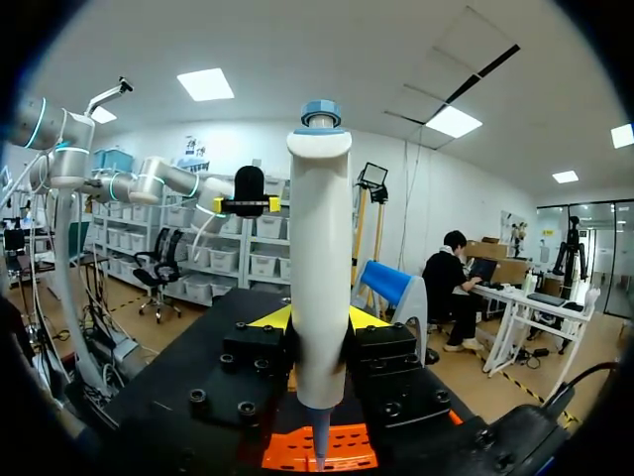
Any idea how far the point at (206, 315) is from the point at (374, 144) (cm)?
295.9 cm
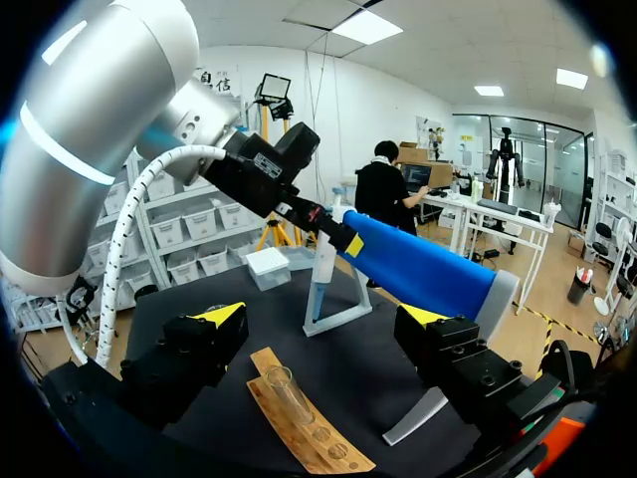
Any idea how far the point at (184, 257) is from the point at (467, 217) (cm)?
256.3 cm
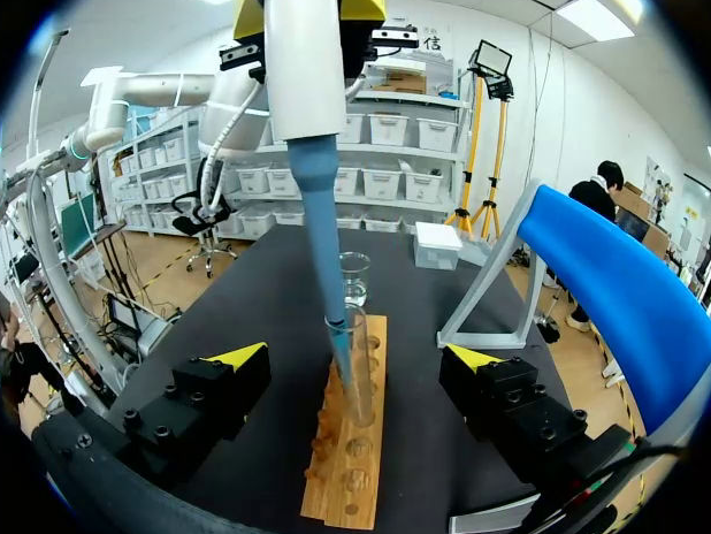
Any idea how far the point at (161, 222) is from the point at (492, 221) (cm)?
393.1 cm
